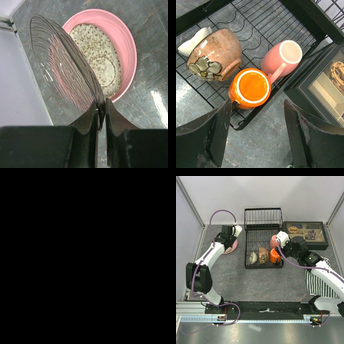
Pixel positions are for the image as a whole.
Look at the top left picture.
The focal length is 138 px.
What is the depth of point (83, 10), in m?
0.304
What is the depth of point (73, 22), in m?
0.295
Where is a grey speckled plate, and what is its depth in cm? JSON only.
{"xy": [95, 56], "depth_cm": 29.6}
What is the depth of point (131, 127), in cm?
8.0
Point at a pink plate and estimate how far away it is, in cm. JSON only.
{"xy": [126, 45], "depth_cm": 25.8}
